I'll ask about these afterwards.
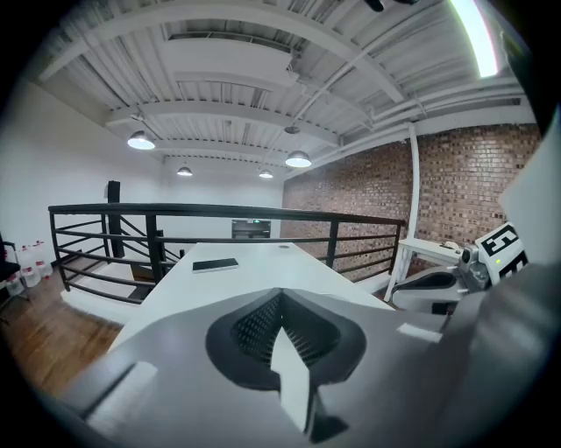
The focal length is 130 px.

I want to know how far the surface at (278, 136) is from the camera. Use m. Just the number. 3.0
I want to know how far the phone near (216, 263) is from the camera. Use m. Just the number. 0.5
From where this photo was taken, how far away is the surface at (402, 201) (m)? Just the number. 1.7
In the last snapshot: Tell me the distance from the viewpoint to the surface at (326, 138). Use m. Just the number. 2.7
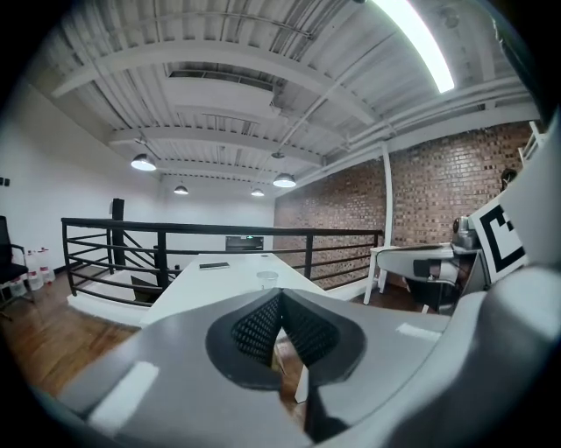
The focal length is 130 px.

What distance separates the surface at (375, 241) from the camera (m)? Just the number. 2.0
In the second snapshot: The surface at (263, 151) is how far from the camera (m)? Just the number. 3.0
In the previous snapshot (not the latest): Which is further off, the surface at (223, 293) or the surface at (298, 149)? surface at (298, 149)
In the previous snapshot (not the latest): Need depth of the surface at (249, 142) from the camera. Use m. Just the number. 3.8
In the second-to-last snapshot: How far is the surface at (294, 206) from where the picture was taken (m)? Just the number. 5.3
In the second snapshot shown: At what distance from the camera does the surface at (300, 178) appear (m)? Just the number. 4.5
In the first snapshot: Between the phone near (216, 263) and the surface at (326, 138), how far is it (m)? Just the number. 3.4
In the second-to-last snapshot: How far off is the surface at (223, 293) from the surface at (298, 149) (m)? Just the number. 4.7
